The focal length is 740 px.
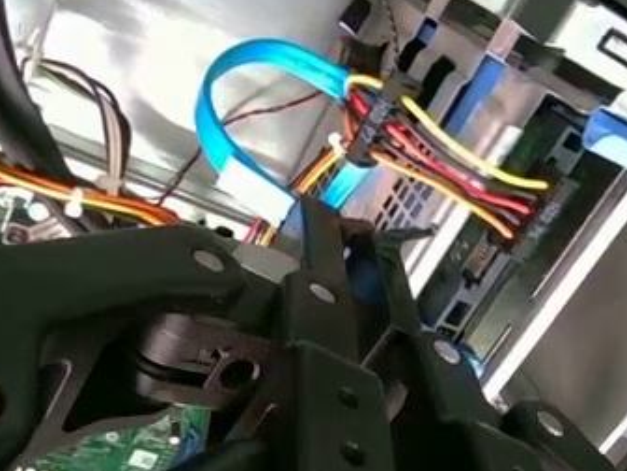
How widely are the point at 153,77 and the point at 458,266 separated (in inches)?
6.71

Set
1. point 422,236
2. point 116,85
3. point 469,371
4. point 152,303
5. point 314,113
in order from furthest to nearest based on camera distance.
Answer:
point 314,113 → point 116,85 → point 422,236 → point 469,371 → point 152,303

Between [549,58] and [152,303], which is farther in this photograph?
[549,58]

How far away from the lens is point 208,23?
1.021 feet

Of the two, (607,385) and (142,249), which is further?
(607,385)

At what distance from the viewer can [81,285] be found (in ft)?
0.302

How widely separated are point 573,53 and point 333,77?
0.070 metres

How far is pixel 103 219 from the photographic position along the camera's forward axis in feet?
0.854

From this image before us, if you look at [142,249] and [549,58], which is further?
[549,58]

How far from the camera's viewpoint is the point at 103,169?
13.00 inches

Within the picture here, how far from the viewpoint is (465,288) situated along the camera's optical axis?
0.678ft

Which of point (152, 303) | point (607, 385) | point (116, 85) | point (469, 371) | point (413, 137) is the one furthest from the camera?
point (116, 85)

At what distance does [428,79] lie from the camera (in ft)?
0.830

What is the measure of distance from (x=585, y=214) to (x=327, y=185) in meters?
0.100

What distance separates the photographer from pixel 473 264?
0.677ft

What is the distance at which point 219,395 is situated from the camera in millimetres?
111

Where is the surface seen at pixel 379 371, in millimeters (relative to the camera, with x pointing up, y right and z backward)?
(-24, 12, -130)

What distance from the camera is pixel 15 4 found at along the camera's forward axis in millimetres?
238

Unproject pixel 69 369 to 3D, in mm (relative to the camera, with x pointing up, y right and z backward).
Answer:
(-17, -31, -91)

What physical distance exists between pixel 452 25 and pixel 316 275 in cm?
15.0

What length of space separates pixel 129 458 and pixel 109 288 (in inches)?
12.65

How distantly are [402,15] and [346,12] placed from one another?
3.2 cm

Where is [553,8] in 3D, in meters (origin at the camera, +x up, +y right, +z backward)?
(0.047, 0.050, -0.159)
